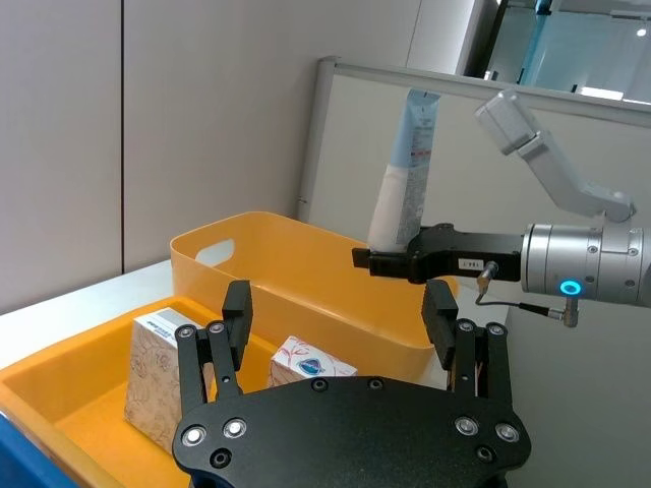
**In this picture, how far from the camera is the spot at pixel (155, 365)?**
286 millimetres

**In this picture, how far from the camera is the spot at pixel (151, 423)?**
306 millimetres

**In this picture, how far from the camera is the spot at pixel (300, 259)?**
530 millimetres

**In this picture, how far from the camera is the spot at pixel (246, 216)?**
510 millimetres

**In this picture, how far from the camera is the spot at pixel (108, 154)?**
445 millimetres

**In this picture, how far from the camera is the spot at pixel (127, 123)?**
452 millimetres

